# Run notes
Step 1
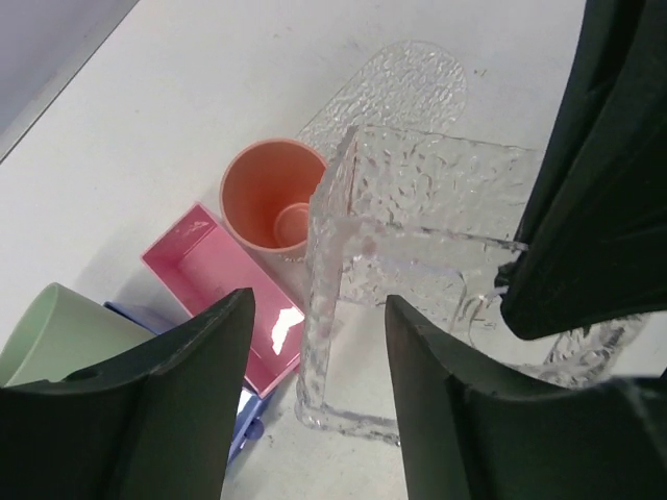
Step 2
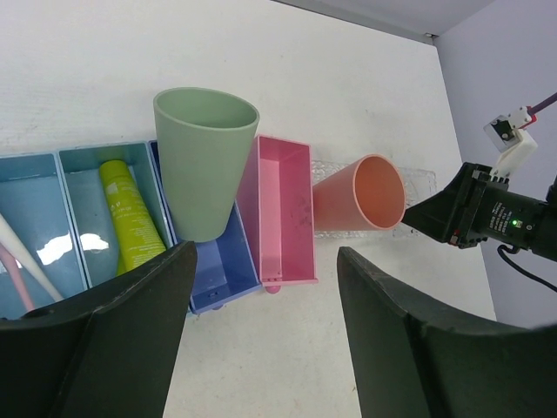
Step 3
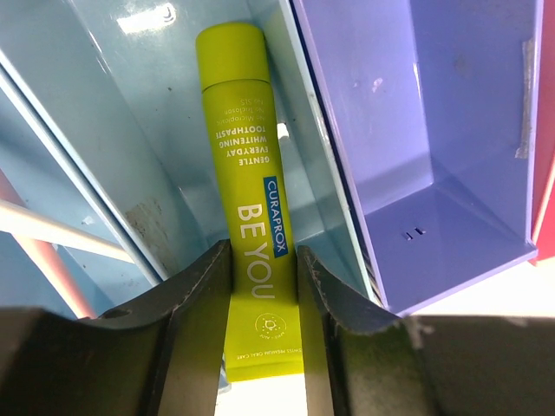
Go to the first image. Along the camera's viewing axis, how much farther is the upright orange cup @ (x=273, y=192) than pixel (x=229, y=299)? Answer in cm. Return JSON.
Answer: {"value_cm": 25.4}
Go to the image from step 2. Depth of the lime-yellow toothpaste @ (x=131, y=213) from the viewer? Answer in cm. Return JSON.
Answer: {"value_cm": 31.0}
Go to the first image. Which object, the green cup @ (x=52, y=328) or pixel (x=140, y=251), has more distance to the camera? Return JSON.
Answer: {"value": "pixel (x=140, y=251)"}
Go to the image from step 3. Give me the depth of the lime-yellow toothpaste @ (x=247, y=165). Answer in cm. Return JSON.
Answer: {"value_cm": 12.9}
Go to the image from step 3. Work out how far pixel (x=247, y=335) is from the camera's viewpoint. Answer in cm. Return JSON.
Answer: {"value_cm": 13.7}
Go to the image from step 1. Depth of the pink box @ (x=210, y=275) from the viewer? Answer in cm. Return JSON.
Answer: {"value_cm": 42.5}
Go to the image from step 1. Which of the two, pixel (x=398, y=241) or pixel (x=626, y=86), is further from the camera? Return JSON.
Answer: {"value": "pixel (x=398, y=241)"}
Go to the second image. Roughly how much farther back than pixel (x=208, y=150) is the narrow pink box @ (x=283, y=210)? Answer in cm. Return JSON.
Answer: {"value_cm": 19.1}
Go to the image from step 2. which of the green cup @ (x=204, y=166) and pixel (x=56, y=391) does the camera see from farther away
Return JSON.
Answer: {"value": "green cup @ (x=204, y=166)"}
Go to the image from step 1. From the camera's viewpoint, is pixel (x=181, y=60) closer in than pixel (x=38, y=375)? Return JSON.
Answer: {"value": false}
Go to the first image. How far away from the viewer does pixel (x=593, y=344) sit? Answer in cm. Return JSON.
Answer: {"value_cm": 11.3}
